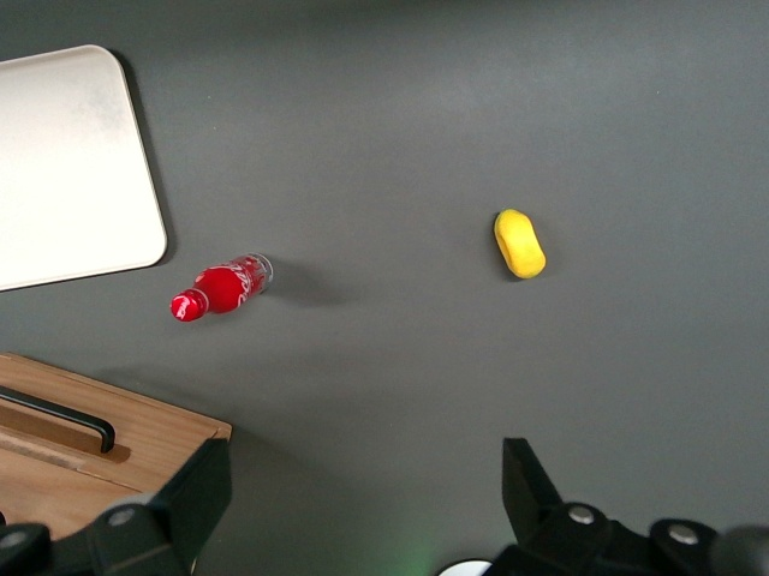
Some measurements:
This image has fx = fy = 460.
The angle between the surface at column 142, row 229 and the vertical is 89°.
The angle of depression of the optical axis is 78°.
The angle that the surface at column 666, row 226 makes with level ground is 0°.
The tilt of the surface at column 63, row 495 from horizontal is 6°.
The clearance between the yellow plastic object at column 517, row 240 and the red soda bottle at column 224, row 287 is 27.7 cm.
